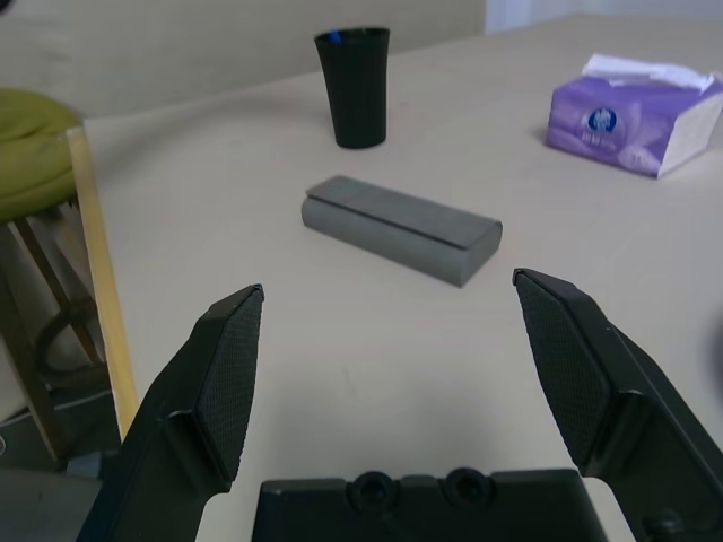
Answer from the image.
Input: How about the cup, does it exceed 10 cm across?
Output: Nope
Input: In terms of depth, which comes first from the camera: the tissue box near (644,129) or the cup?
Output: The tissue box
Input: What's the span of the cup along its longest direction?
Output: 13.2 cm
